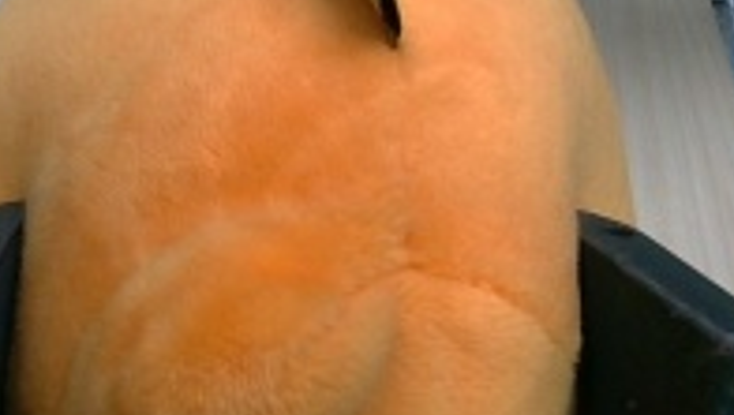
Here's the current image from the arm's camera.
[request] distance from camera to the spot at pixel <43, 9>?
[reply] ~9 centimeters.
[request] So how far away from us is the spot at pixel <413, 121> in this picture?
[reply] ~8 centimeters.
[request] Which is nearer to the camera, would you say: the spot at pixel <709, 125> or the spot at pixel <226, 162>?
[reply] The spot at pixel <226, 162>.
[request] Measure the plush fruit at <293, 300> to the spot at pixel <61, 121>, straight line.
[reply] ~3 centimeters.
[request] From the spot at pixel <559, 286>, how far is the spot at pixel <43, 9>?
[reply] ~6 centimeters.
